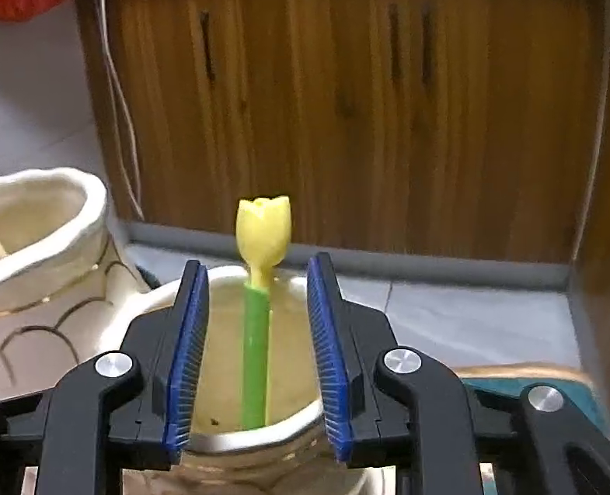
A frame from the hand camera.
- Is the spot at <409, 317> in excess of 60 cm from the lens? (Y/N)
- Y.
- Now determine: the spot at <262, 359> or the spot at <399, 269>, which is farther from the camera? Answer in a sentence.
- The spot at <399, 269>, it's more distant.
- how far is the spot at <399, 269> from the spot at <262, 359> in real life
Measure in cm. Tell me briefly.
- Estimated: 101 cm.
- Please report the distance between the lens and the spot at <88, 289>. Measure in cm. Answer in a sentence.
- The depth is 14 cm.
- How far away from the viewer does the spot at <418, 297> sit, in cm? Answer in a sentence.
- Its depth is about 113 cm.
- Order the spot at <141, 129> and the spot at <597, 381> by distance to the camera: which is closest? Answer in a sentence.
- It's the spot at <597, 381>.
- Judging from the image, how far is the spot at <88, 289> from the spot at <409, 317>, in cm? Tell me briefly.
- Around 100 cm, point to point.
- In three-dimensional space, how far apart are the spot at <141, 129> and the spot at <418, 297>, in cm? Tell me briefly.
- Best guess: 80 cm.
